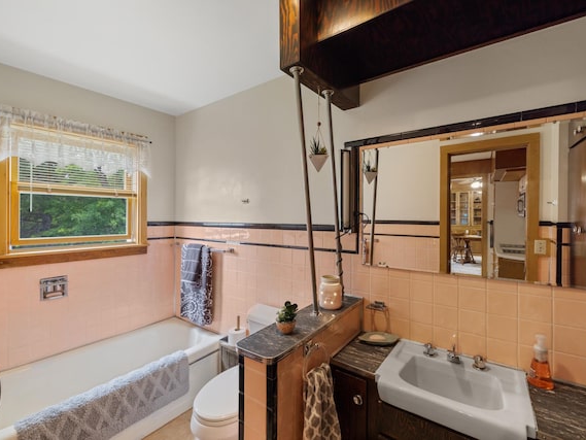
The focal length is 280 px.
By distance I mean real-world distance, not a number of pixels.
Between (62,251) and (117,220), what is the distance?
537 millimetres

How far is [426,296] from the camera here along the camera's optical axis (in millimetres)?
1521

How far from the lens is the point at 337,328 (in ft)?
4.70

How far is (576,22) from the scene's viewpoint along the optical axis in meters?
1.20

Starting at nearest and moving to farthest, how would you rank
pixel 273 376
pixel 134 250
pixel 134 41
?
pixel 273 376 → pixel 134 41 → pixel 134 250

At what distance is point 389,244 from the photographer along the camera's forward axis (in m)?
1.63

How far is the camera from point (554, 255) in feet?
4.08

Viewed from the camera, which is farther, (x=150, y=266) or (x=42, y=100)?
(x=150, y=266)

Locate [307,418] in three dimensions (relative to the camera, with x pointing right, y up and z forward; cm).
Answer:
(6, -80, 113)

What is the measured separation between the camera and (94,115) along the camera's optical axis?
2297 millimetres

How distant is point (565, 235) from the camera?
122 cm

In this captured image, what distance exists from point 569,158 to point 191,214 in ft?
8.78

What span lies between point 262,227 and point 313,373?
1.20 m

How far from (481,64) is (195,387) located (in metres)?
2.70

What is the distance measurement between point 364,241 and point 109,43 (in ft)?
6.44

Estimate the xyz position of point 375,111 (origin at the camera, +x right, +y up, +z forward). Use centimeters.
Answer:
(48, 64, 167)

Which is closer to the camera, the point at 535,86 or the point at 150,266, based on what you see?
the point at 535,86

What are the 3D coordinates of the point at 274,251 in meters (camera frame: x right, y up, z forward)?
(-0.14, -0.24, 2.11)

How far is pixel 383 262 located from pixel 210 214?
5.30ft

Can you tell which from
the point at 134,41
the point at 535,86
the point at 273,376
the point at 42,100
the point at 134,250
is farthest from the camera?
the point at 134,250

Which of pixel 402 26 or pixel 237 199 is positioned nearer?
pixel 402 26

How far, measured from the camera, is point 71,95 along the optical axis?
7.11 feet

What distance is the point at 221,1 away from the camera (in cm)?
136
